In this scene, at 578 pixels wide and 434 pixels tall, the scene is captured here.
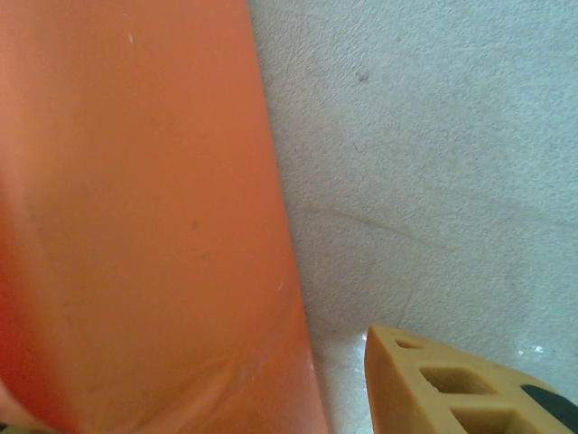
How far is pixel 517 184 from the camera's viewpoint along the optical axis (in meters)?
0.080

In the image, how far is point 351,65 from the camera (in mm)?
86

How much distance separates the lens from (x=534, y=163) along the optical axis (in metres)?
0.077

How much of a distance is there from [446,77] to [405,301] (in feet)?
0.184

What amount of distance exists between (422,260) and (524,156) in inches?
1.29

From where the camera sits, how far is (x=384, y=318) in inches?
3.82

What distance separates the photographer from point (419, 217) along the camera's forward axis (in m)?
0.088

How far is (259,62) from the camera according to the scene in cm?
9.4

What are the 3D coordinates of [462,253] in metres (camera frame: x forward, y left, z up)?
(0.087, -0.043, -0.009)

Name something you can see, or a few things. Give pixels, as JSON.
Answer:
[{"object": "paper", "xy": [144, 227]}]

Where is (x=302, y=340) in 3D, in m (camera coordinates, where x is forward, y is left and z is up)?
(0.105, -0.005, -0.037)

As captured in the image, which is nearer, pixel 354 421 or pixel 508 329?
pixel 508 329

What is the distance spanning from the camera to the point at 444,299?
0.297ft

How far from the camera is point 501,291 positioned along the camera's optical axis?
8.5cm

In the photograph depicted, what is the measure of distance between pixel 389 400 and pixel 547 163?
0.061 meters

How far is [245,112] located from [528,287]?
3.18 inches
